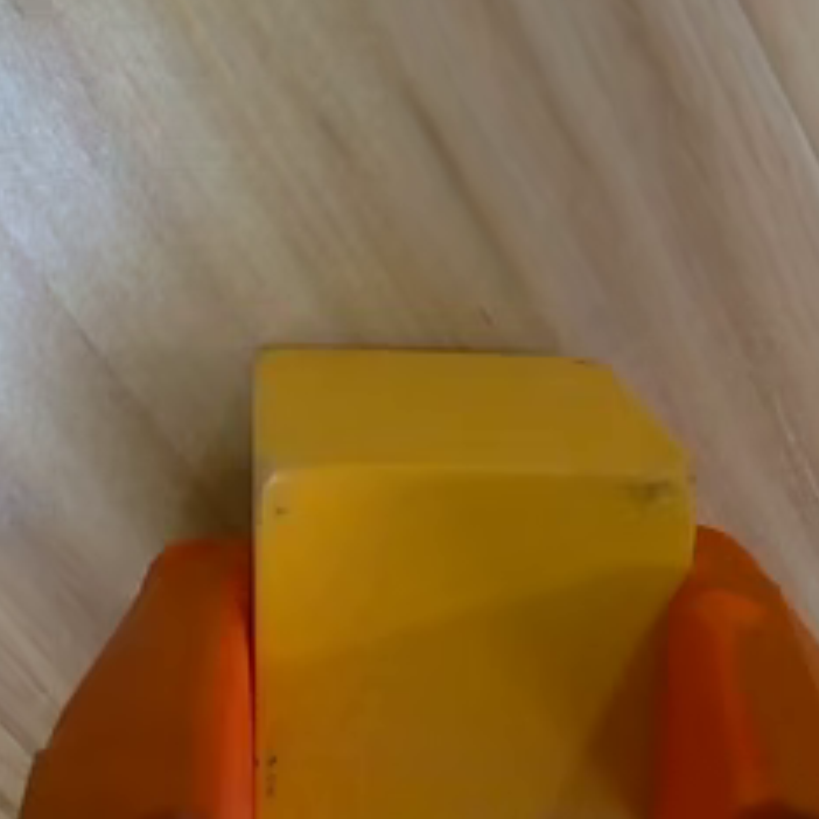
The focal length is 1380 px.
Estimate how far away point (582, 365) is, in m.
0.150
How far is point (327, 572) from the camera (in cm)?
12.3
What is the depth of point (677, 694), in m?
0.126
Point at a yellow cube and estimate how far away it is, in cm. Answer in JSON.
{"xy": [470, 512], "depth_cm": 12.2}
